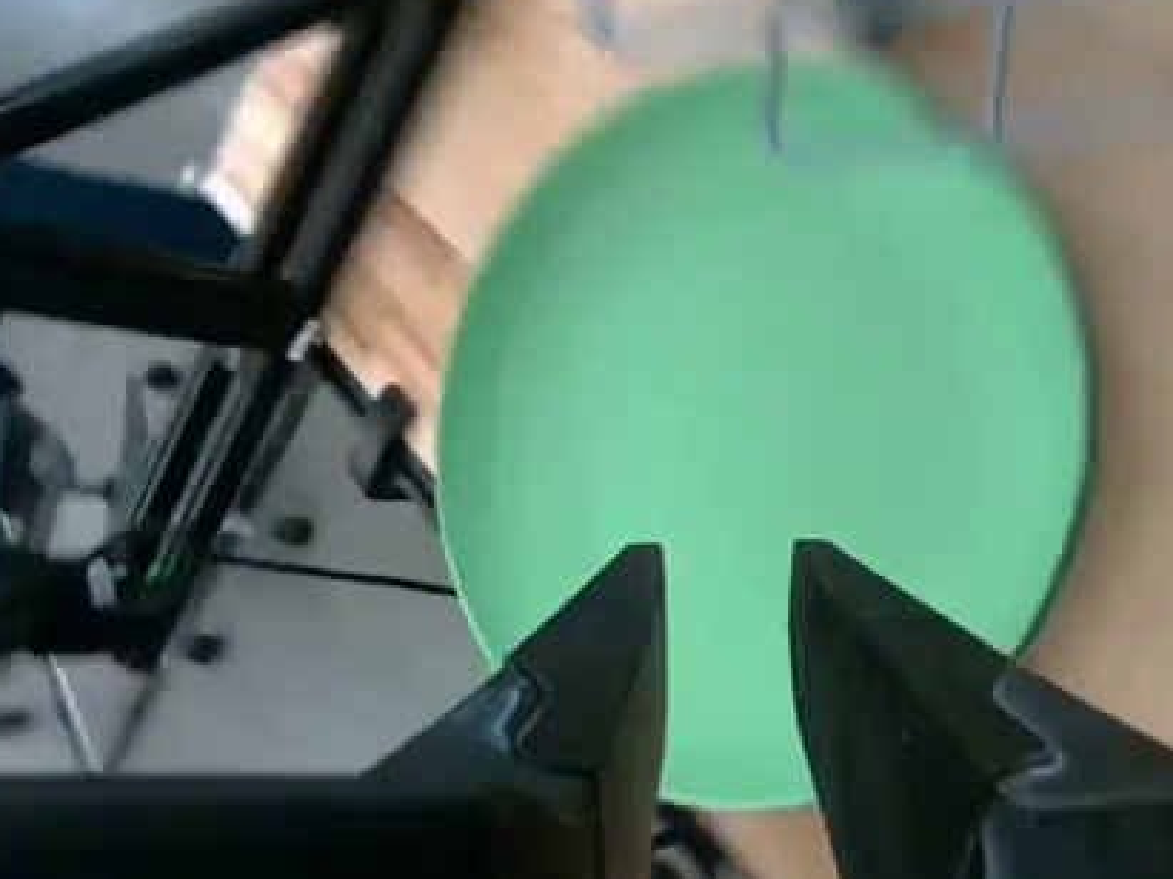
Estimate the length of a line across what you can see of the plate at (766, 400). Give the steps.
Actual size: about 24.9 cm
Edge pixels: (505, 223), (1031, 630)
Apparent size = sqrt((1031 - 505)^2 + (630 - 223)^2) = 665 px
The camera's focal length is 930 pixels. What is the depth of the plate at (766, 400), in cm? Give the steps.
Depth = focal length * actual size / apparent size = 930 * 24.9 / 665 = 34.8 cm
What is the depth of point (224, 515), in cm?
58.0
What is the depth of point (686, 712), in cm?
32.9
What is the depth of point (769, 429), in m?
0.349
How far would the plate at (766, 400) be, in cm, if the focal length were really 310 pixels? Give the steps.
Depth = focal length * actual size / apparent size = 310 * 24.9 / 665 = 11.6 cm
